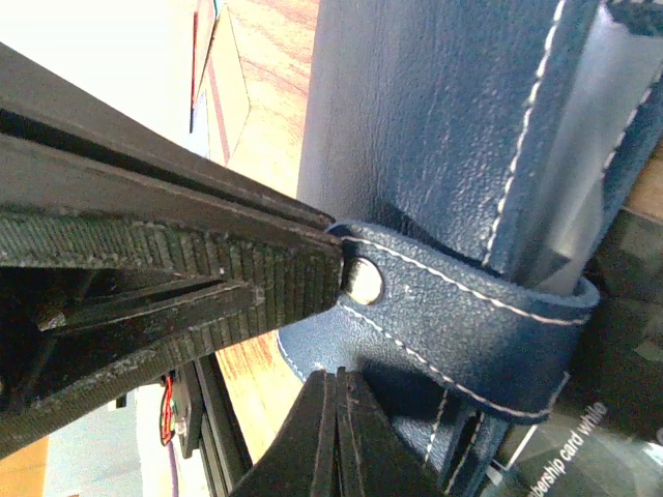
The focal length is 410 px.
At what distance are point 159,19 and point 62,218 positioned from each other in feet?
1.756

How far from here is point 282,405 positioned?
17.5 centimetres

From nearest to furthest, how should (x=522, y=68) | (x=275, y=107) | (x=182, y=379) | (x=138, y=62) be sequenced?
(x=522, y=68) < (x=275, y=107) < (x=182, y=379) < (x=138, y=62)

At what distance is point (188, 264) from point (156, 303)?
2.8cm

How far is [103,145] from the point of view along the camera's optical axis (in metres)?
0.063

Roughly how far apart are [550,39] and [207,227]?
5.1 cm

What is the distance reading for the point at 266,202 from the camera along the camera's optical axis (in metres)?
0.072

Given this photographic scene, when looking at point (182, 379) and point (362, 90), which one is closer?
point (362, 90)

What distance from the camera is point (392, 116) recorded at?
2.77 inches

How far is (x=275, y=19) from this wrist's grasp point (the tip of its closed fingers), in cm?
15.5

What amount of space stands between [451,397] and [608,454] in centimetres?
2.4

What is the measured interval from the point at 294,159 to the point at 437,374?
0.363 ft

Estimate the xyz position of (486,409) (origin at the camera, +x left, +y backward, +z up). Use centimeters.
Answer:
(-2.5, -6.3, -2.5)

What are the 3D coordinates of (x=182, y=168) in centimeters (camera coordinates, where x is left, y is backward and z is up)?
(2.5, -6.8, 1.4)

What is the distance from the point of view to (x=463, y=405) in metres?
0.069

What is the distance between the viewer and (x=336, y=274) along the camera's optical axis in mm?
72

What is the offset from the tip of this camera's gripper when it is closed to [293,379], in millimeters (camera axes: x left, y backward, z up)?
(16, -68, -19)

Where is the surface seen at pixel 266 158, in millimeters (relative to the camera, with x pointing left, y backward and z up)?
(28, -183, 41)

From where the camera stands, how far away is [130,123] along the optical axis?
69 millimetres

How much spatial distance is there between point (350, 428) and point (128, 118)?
2.58 inches

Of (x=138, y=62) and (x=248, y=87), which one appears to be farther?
(x=138, y=62)

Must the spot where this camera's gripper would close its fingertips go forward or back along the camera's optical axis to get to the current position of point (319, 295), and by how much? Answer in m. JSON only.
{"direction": "back", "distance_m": 0.021}

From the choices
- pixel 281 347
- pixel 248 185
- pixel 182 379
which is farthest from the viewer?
pixel 182 379

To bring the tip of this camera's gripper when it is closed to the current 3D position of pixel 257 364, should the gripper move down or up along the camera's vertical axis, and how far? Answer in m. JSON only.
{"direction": "down", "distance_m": 0.024}

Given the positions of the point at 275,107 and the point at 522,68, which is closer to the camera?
the point at 522,68

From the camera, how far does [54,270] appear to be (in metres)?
0.086

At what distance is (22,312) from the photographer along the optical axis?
2.96 inches
